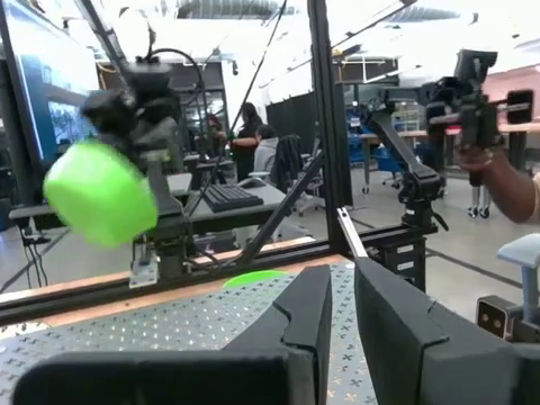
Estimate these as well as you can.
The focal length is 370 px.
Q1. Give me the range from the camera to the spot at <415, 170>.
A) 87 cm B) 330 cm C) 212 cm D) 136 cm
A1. A) 87 cm

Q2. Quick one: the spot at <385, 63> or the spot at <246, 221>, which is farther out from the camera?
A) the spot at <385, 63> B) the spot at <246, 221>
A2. A) the spot at <385, 63>

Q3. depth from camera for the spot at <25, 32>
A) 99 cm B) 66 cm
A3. A) 99 cm

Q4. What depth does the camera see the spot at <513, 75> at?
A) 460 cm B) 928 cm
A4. A) 460 cm

